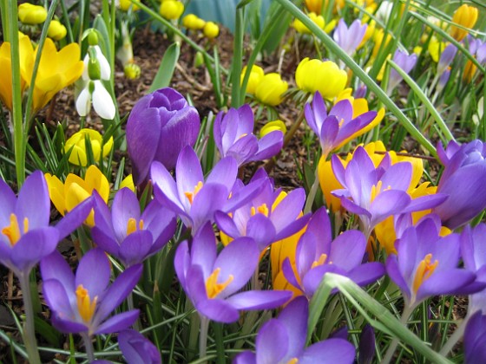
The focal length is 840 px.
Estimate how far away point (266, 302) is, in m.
0.340
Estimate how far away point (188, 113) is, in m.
0.416
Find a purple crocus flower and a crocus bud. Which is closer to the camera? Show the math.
Purple crocus flower: pixel (222, 276), depth ≈ 35.8 cm
Crocus bud: pixel (160, 130), depth ≈ 41.4 cm
Depths: 35.8 < 41.4
Closer to the camera: purple crocus flower
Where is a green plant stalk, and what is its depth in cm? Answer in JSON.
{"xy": [424, 100], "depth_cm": 50.9}
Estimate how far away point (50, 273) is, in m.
0.349
